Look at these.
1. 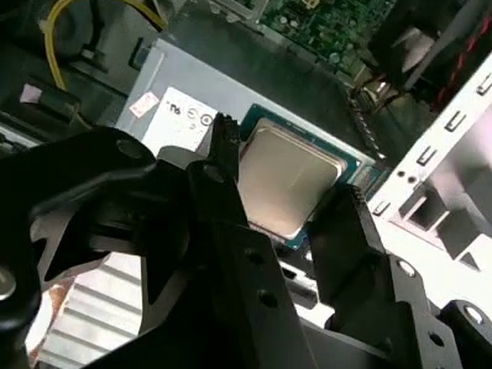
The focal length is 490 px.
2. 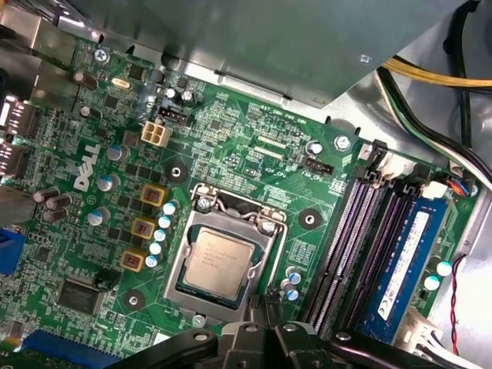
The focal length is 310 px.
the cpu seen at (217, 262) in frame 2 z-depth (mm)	159
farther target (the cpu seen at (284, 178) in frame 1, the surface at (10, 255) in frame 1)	cpu seen at (284, 178) in frame 1
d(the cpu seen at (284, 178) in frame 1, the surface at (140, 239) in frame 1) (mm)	53
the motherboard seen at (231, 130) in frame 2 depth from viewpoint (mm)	160
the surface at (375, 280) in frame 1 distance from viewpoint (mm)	117
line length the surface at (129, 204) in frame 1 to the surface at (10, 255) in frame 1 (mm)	37
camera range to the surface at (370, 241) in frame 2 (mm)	159
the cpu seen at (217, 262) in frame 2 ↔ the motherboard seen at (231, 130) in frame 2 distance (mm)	69
